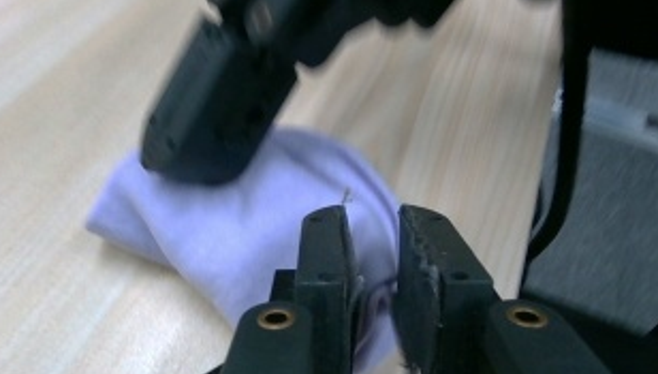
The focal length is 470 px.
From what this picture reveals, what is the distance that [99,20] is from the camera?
206mm

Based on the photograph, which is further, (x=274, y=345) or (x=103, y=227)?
(x=103, y=227)

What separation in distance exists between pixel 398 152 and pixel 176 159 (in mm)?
101

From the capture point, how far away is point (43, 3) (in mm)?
209

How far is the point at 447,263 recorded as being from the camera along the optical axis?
0.08 meters

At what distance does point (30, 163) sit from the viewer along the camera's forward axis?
16.0 centimetres

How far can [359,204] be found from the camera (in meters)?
0.11

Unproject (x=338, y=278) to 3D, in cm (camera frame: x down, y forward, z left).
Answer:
(1.4, 7.1, -0.2)

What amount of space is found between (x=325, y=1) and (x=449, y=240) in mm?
55

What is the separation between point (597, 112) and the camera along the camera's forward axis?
1183 mm

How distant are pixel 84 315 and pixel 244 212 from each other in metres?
0.06

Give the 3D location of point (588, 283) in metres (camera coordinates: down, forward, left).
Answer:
(0.193, 0.910, -0.521)

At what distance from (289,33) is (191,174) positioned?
0.04 meters

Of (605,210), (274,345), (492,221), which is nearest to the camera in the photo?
(274,345)

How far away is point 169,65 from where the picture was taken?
195 mm

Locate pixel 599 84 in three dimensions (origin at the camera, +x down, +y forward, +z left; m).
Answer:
(-0.276, 1.248, -0.728)

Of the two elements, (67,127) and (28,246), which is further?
(67,127)

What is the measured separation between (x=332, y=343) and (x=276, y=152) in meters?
0.06

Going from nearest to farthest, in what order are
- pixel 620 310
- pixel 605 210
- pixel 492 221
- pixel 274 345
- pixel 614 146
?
pixel 274 345 → pixel 492 221 → pixel 620 310 → pixel 605 210 → pixel 614 146

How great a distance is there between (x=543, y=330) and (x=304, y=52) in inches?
2.92

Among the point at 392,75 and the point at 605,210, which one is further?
the point at 605,210

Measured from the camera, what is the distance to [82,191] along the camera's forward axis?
155 millimetres

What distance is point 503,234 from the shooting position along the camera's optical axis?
163 mm
